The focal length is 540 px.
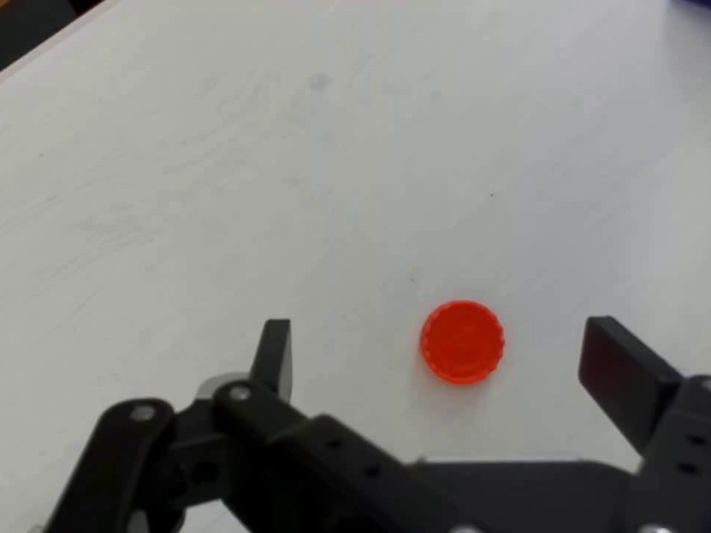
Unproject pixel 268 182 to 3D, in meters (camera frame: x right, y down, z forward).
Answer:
(-0.032, -0.031, 0.198)

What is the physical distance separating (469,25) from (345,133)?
0.063 metres

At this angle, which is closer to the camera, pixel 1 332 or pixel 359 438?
pixel 359 438

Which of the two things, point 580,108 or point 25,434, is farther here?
point 580,108

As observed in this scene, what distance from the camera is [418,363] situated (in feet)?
0.685

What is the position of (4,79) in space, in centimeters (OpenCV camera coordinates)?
(-12.1, -6.4, 18.4)

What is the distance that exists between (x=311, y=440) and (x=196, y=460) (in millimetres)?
33

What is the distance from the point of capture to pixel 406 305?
0.207m

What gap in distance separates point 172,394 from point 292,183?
0.088 meters

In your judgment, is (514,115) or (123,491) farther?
(514,115)

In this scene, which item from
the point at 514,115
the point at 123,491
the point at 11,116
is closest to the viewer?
the point at 123,491

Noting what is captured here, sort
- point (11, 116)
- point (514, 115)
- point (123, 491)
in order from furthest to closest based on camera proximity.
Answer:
point (514, 115), point (11, 116), point (123, 491)

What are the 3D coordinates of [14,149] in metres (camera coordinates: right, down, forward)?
(-0.118, -0.041, 0.185)

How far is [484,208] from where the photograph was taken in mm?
210

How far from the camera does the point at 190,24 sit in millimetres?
192

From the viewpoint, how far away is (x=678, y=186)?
8.71 inches

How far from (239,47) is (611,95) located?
14.3 centimetres

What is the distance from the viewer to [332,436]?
9.3 centimetres

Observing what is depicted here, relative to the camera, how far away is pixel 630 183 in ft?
0.717

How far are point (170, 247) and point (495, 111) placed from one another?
0.432 ft

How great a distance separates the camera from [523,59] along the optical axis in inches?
8.27

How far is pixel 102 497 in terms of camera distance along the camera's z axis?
8.4 centimetres
